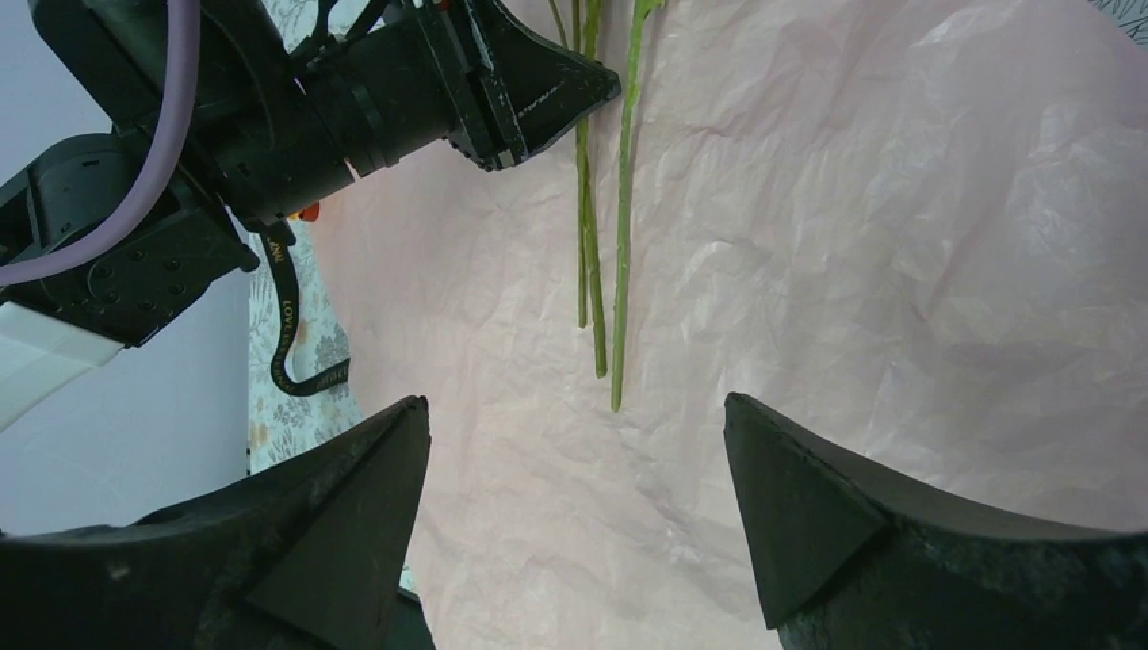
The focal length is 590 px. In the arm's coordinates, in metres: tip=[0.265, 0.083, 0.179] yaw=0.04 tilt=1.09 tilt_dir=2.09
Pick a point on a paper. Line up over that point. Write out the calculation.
Paper: pixel (891, 199)
Spot straight below the gripper: (817, 377)
Error right in the picture ≈ 0.035 m
Error up in the picture ≈ 0.076 m
Picture right, in the arm's axes = (cos(yaw), sin(yaw)) = (cos(0.04), sin(0.04)) = (0.999, 0.040)
Picture up, in the arm's axes = (-sin(yaw), cos(yaw)) = (-0.040, 0.999)
Move = error right · picture right + error up · picture up = 0.035 · (0.999, 0.040) + 0.076 · (-0.040, 0.999) = (0.032, 0.077) m
New position = tip + move = (0.265, 0.083) + (0.032, 0.077) = (0.297, 0.160) m
Length of the move = √(0.032² + 0.077²) = 0.083 m
Lined up to begin with (within 0.02 m)? 0.083 ≥ 0.02, so no
